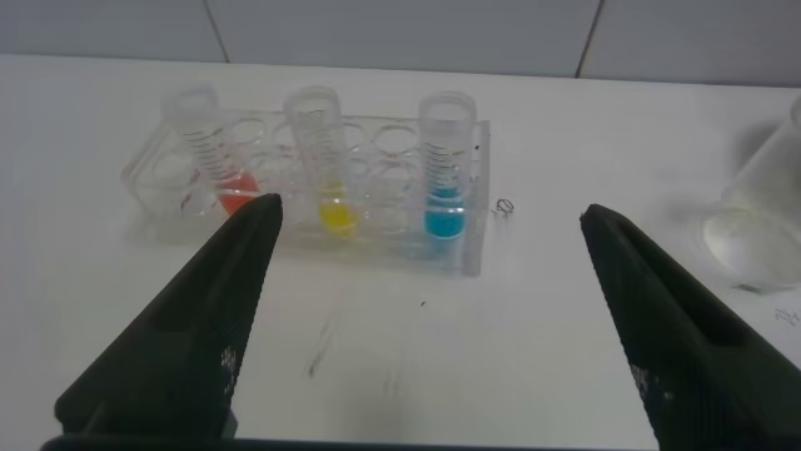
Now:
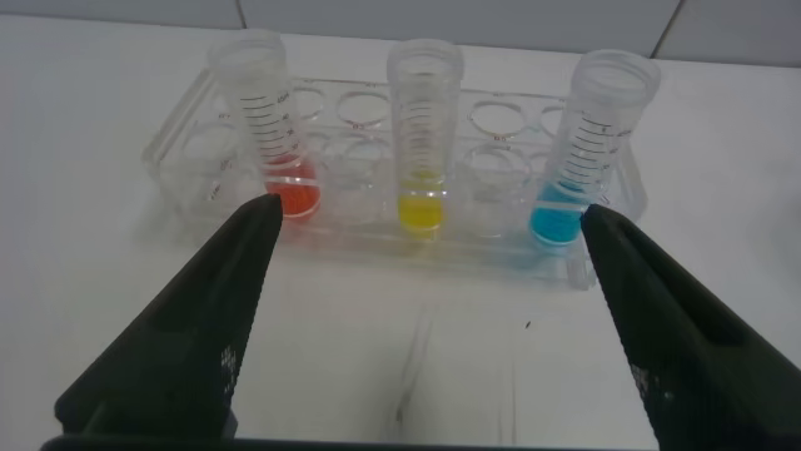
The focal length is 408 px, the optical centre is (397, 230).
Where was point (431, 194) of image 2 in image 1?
[337, 201]
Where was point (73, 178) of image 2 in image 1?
[79, 191]
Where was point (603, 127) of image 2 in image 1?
[439, 149]
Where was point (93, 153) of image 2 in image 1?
[96, 171]
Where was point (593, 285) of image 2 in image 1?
[483, 272]
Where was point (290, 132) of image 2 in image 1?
[227, 156]
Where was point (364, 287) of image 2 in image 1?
[298, 275]
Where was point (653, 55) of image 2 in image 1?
[577, 74]
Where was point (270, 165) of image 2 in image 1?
[216, 181]
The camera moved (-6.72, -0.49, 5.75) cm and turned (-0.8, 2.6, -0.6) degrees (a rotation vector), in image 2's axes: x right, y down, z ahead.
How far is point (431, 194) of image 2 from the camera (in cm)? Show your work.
Match in image 1: (337, 201)
Lens distortion: small
Without the rotation = (337, 201) rotated by (0.8, -2.6, 0.6) degrees = (318, 194)
Disparity in x = 318 - 431 = -113 px
Pixels from centre = 318 - 397 = -79 px
Depth = (focal length · move right - pixels from centre · move ahead) / disparity = (408 · (-6.72) - (-79) · 5.75) / (-113) = (-2741.76 - (-454.25)) / (-113) = -2287.51 / (-113) = 20.2 cm
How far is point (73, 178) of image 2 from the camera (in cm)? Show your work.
Match in image 1: (79, 191)
Lens distortion: small
Without the rotation = (79, 191) rotated by (0.8, -2.6, 0.6) degrees = (48, 180)
Disparity in x = 48 - 73 = -25 px
Pixels from centre = 48 - 397 = -349 px
Depth = (focal length · move right - pixels from centre · move ahead) / disparity = (408 · (-6.72) - (-349) · 5.75) / (-25) = (-2741.76 - (-2006.75)) / (-25) = -735.01 / (-25) = 29.4 cm
